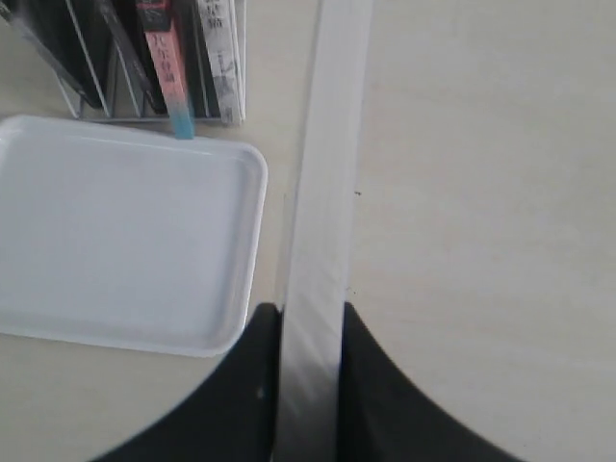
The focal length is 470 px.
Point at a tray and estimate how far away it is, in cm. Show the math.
Location: (129, 226)
Endpoints: (108, 345), (136, 130)
Size in the image = sqrt((136 - 108)^2 + (345 - 130)^2) = 217 px
Actual size ≈ 19.4 cm
Distance = focal length * actual size / size in the image = 470 * 19.4 / 217 = 42.0 cm
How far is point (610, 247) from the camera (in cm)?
44.3
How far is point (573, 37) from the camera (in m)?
0.506
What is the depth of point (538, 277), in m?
0.433
